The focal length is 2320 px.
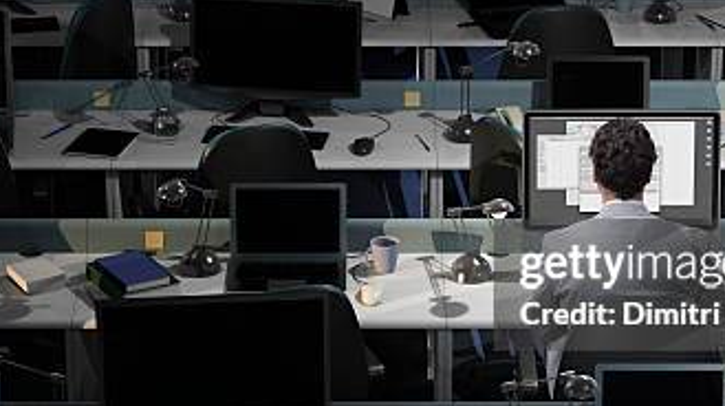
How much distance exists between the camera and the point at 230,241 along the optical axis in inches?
276

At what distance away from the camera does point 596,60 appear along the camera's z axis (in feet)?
26.0

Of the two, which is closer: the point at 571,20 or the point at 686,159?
the point at 686,159

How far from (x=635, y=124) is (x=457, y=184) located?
178 centimetres

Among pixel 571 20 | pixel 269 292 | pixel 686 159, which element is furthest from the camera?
pixel 571 20

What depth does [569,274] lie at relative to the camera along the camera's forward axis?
681 centimetres

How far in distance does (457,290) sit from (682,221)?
85 cm

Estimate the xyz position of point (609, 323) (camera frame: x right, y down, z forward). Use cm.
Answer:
(71, 35, 669)

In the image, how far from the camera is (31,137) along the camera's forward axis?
27.4ft

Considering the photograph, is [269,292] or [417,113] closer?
[269,292]

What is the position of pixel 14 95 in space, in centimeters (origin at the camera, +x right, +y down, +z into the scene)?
(-128, -39, 853)

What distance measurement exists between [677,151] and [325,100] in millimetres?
1647

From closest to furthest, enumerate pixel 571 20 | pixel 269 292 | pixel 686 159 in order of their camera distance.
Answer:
pixel 269 292 → pixel 686 159 → pixel 571 20

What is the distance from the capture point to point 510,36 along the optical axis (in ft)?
28.7

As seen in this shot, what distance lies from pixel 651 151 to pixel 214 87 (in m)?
2.22

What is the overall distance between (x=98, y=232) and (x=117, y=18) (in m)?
1.98

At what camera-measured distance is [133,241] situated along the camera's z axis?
7241mm

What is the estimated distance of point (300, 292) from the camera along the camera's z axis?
5.99 metres

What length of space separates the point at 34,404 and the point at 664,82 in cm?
305

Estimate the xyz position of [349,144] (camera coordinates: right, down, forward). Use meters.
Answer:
(-0.05, -0.21, 8.20)

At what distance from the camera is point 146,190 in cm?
860

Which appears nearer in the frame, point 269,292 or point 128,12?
point 269,292

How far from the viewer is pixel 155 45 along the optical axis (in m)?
9.25
